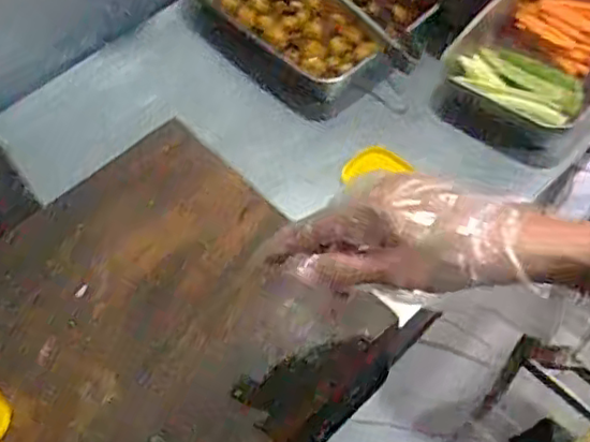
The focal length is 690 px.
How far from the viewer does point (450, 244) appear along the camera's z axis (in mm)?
372

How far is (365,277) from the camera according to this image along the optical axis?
1.293 ft

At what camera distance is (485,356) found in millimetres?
1356

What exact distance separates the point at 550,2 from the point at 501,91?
145 mm

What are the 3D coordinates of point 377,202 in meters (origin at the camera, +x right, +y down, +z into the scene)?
(0.046, -0.011, 0.386)

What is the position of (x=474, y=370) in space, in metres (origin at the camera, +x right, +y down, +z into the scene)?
(0.359, 0.299, 1.382)

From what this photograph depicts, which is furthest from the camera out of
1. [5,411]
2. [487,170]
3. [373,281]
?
[487,170]

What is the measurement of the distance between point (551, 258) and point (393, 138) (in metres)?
0.373

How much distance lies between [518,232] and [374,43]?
0.407 metres

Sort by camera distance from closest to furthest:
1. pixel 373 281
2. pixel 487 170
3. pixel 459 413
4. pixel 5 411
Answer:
pixel 373 281
pixel 5 411
pixel 487 170
pixel 459 413

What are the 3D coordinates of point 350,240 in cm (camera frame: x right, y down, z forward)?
(3.2, 1.1, 39.7)

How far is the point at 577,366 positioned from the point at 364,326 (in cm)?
79.9

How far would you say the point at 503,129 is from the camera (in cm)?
69.2

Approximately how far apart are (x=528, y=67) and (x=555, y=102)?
0.176 ft

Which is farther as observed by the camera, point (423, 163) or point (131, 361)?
point (423, 163)

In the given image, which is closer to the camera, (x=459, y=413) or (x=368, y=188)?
(x=368, y=188)

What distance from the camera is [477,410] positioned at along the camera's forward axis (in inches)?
55.16

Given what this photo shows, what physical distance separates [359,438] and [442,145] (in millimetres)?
804

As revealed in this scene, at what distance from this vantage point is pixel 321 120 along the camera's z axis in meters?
0.753

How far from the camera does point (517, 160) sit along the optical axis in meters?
0.698

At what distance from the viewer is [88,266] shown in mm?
600

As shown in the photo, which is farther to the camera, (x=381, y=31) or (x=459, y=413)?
(x=459, y=413)

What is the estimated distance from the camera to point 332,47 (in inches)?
29.34
